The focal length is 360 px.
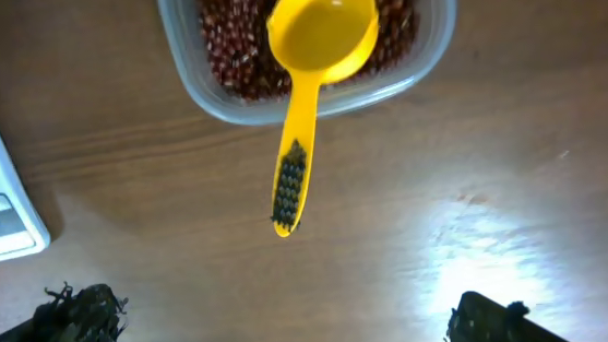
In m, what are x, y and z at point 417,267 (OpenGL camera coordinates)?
(0.100, -0.085, -0.315)

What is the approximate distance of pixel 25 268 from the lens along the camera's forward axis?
0.332 m

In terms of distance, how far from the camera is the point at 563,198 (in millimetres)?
295

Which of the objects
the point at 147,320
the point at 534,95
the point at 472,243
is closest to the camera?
the point at 534,95

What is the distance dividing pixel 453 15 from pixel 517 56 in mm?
106

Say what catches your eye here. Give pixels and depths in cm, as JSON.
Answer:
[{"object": "scoop", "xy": [319, 30], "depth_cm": 21.5}, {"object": "tub", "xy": [436, 25], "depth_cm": 20.4}]

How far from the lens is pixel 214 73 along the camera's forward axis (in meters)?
0.232

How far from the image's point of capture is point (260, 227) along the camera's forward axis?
311mm

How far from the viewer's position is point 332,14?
0.215m

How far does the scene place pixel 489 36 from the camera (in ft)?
0.875

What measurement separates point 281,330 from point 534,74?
12.00 inches

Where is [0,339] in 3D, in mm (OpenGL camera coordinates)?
(-56, -31, -62)

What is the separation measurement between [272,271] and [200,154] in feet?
0.405

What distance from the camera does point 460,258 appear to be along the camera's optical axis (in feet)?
1.022

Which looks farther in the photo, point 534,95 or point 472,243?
point 472,243

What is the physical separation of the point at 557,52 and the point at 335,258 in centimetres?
23.3

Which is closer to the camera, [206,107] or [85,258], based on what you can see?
[206,107]

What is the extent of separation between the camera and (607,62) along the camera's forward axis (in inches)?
10.57
